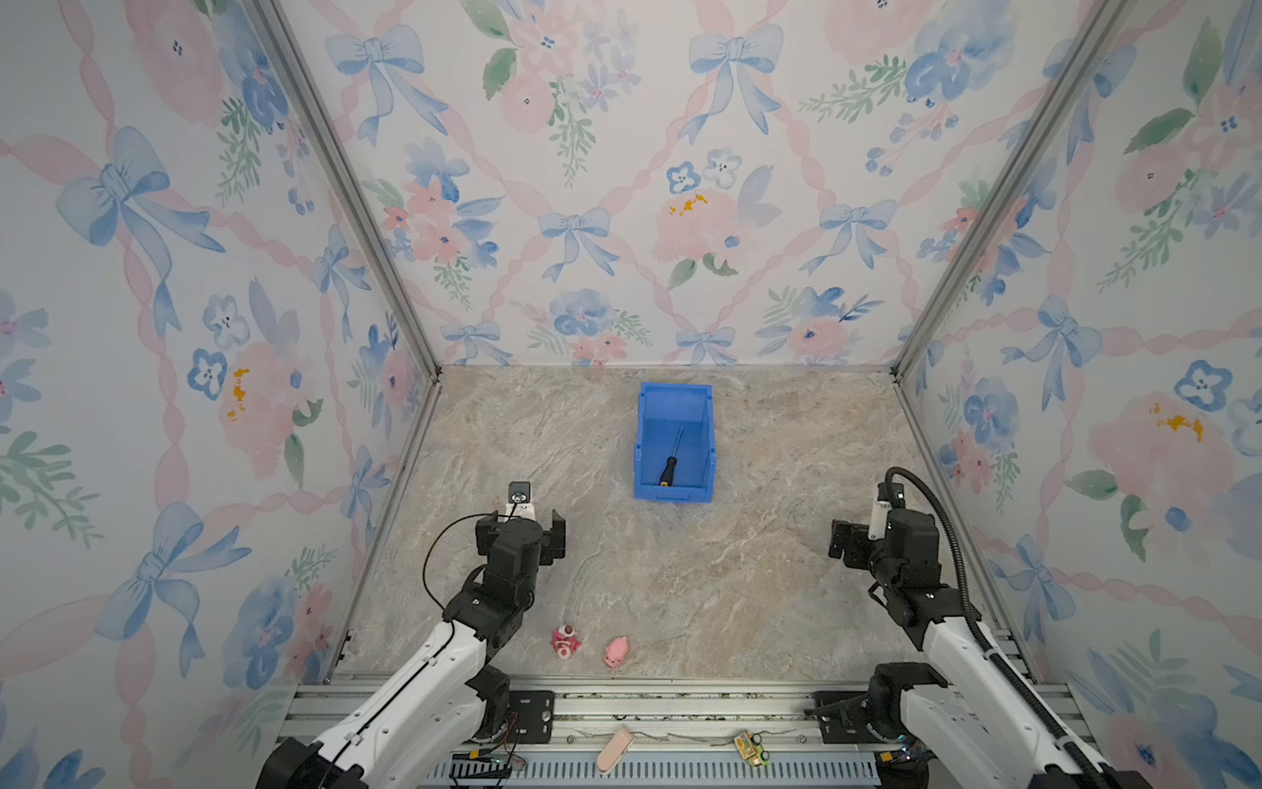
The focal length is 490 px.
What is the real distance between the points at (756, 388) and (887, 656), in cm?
61.1
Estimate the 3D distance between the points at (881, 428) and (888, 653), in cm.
49.4
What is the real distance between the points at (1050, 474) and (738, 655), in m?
0.602
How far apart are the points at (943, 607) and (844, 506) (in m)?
0.400
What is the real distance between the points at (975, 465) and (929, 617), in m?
0.556
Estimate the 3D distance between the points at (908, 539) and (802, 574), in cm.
29.0
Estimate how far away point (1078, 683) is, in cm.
76.2
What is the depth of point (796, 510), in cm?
98.5
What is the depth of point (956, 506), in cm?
104.3
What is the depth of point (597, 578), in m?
0.897
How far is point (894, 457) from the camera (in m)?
1.064
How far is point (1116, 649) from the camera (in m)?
0.698
